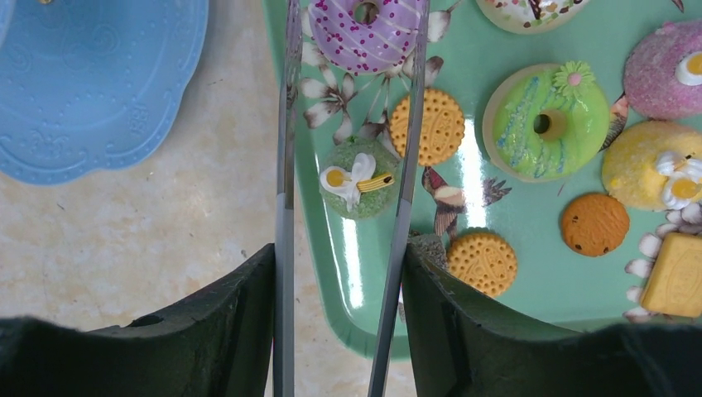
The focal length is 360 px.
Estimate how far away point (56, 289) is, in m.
0.308
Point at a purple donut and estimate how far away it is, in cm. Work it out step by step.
Location: (364, 47)
Edge pixels: (312, 37), (415, 37)
Apparent size = 415 − 312 = 103 px
Physical size ≈ 5.0 cm
Depth = focal length × physical size ÷ apparent size = 360 × 5.0 ÷ 103 = 17.5 cm
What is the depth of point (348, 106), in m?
0.241
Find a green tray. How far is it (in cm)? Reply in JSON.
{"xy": [574, 289], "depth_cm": 25.3}
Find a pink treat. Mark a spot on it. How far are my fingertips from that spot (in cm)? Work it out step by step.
Where the fingertips would meet: pixel (341, 250), depth ≈ 14.9 cm
Pink treat: pixel (661, 98), depth ≈ 20.0 cm
Ahead = object depth − fingertip depth = 20.0 − 14.9 = 5.1 cm
Right of the fingertips ≈ 17.9 cm
Down from the fingertips ≈ -7.8 cm
Distance = √(ahead² + right² + down²) = √(5.1² + 17.9² + (-7.8)²) = 20.2 cm
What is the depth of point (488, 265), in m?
0.244
